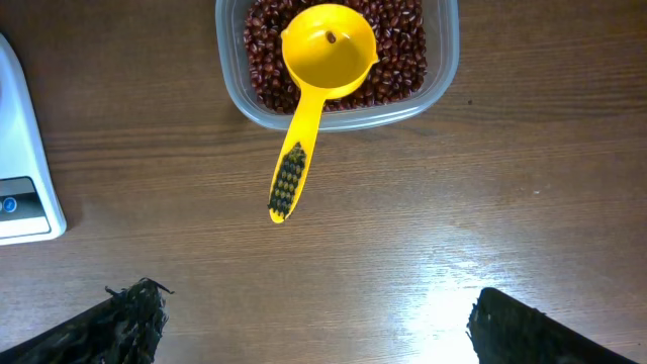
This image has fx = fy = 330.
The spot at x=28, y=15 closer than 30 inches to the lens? yes
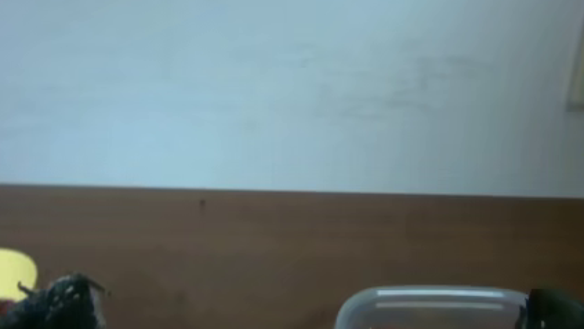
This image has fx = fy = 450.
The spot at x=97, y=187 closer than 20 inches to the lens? no
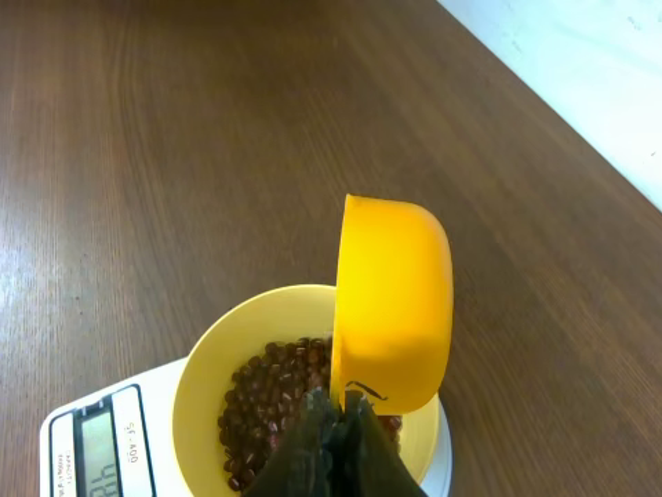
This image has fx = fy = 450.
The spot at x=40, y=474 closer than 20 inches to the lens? yes
